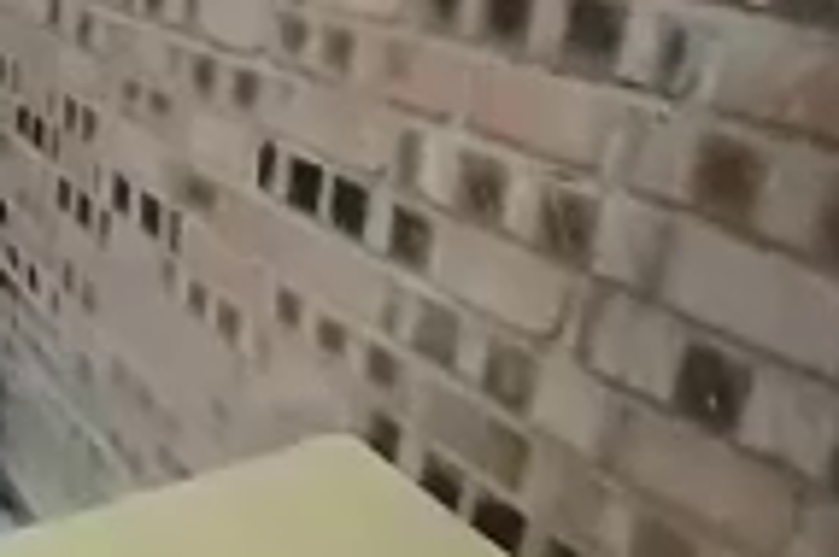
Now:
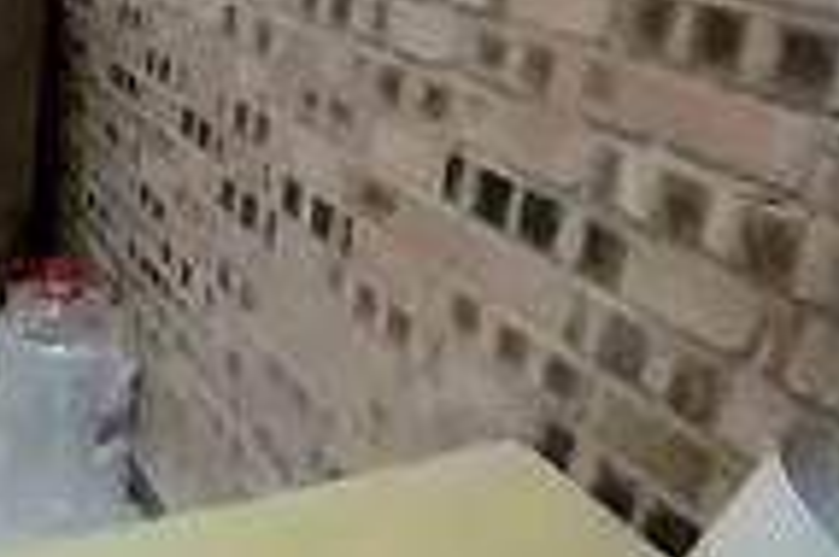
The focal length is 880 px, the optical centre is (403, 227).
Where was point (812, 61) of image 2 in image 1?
[599, 30]
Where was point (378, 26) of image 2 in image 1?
[189, 13]
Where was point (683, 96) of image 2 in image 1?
[477, 72]
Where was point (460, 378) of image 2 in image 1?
[291, 371]
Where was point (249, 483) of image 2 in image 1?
[107, 487]
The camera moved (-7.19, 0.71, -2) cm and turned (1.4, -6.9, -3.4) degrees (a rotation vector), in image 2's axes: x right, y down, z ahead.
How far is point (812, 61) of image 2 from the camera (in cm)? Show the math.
Same point in image 1: (599, 30)
Lens distortion: too large to triangulate
Depth by eye ≈ 52.2 cm
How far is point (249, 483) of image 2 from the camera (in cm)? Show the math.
Same point in image 1: (107, 487)
Lens distortion: too large to triangulate
Depth by eye ≈ 126.9 cm
